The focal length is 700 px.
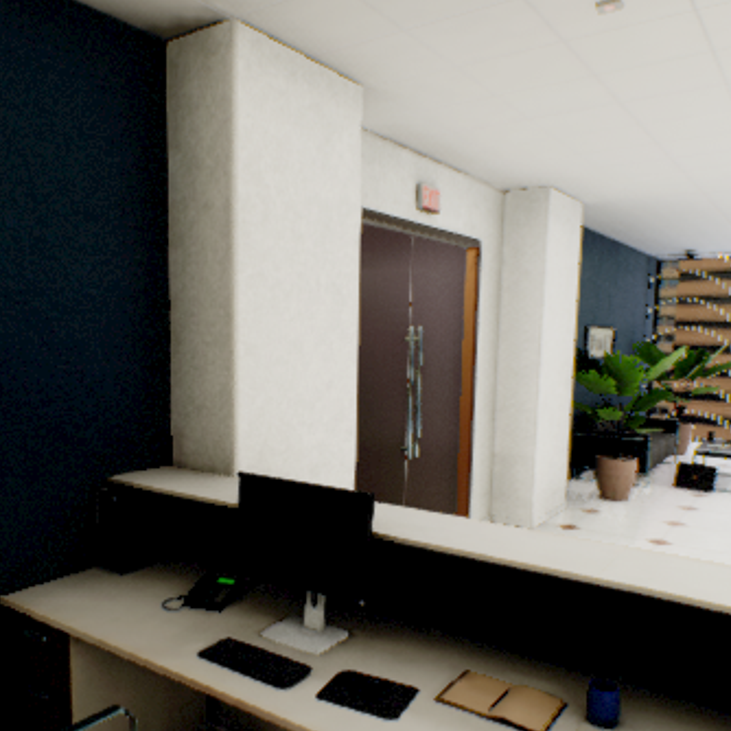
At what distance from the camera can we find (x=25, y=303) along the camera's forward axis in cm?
255

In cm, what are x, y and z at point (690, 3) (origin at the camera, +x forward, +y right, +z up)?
(294, 121, 136)

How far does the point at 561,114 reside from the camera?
4.31 meters

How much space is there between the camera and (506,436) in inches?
259

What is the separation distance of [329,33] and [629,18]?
1.21m

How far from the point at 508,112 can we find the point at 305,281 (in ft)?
5.67

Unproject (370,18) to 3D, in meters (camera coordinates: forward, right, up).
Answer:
(2.97, 0.00, 1.38)

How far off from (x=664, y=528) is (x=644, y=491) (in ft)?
5.40

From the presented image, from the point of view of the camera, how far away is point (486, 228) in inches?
246

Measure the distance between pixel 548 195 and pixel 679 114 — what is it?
6.58 ft

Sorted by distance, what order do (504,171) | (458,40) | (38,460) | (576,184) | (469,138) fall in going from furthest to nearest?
1. (576,184)
2. (504,171)
3. (469,138)
4. (458,40)
5. (38,460)

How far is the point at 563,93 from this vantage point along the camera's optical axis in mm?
3935

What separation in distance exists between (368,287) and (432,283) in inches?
37.3

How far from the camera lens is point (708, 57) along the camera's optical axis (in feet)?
11.5

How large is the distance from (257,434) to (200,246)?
869 mm

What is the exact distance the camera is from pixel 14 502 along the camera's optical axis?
2518 mm

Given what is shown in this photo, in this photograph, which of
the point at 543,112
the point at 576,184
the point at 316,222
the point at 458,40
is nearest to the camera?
the point at 458,40

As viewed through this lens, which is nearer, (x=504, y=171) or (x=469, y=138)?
(x=469, y=138)

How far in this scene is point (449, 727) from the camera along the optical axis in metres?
1.76

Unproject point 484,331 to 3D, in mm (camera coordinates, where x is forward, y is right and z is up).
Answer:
(6337, 1009, 269)

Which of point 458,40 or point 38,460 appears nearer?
point 38,460

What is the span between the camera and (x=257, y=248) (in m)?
3.09
